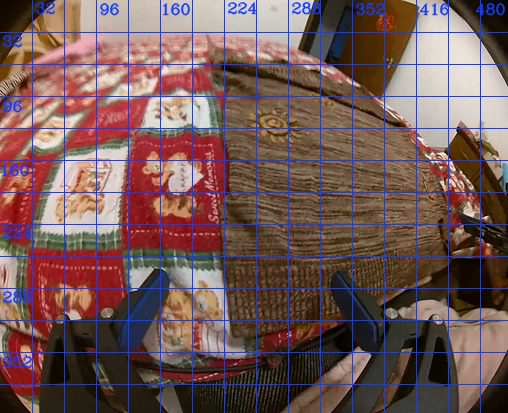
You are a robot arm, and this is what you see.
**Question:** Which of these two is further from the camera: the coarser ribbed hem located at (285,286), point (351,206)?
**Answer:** point (351,206)

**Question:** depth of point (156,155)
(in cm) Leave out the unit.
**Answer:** 13.2

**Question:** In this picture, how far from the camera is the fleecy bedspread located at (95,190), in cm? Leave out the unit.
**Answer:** 10.6

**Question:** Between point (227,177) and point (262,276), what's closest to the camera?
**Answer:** point (262,276)

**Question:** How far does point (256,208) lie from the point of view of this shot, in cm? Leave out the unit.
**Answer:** 12.9

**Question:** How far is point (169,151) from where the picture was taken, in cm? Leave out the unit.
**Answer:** 13.6

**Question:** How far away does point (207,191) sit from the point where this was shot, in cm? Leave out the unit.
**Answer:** 12.9

